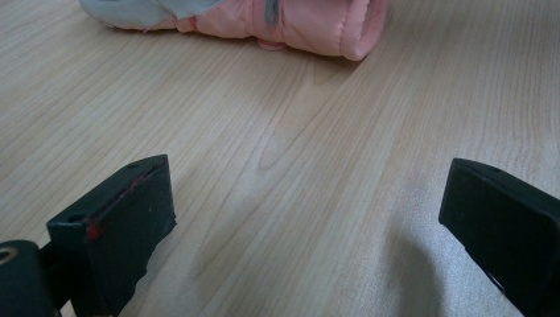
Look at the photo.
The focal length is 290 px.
The real-world distance between the spot at pixel (122, 258) and the spot at pixel (218, 28) is approximately 14 centimeters.
The real-world distance between the spot at pixel (254, 46) and the spot at pixel (307, 246) is approximately 12 centimeters.
The real-world distance between the spot at pixel (16, 65) and the spot at pixel (506, 159) is approximately 28 centimeters.
The spot at pixel (16, 65) sits 18 centimeters from the camera.
In this photo, of the spot at pixel (17, 151) and the spot at pixel (122, 258), the one closer to the camera is the spot at pixel (122, 258).
Measured from the camera, the spot at pixel (254, 46) is 17 centimeters away.
The depth at the spot at pixel (307, 246) is 11 centimeters.
